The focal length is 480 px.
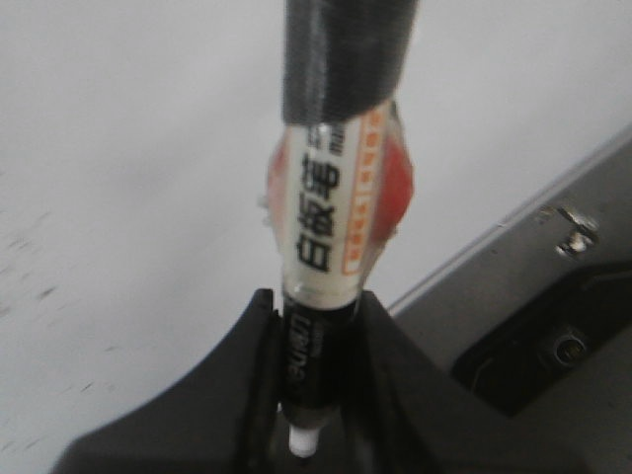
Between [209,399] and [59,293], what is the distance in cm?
18.5

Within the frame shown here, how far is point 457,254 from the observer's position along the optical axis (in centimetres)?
37.8

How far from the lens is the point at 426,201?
0.314 metres

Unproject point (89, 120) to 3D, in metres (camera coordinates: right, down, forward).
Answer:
(-0.086, -0.035, 0.184)

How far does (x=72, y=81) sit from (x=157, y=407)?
0.142m

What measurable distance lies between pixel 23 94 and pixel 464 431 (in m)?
0.174

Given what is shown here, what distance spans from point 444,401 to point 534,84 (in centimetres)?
26.2

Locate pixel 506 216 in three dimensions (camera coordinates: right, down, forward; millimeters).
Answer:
(146, 1, 375)

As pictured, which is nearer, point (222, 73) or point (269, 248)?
point (222, 73)

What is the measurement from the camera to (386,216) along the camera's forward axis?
0.290 ft

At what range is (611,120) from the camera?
35.4cm

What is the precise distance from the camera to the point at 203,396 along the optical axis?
7.3cm

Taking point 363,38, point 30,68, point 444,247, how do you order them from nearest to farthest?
point 363,38
point 30,68
point 444,247

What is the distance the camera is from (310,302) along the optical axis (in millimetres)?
91

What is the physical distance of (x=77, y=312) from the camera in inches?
9.33

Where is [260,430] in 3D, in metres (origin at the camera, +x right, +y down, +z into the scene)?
(-0.009, 0.033, 0.074)

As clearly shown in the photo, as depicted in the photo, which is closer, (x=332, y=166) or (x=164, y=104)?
(x=332, y=166)

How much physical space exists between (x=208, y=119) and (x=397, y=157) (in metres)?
0.141

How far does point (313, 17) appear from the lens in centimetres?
6.4

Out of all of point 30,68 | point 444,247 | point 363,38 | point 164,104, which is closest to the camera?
point 363,38

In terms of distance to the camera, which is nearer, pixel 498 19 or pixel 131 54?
pixel 131 54

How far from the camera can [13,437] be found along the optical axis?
267mm
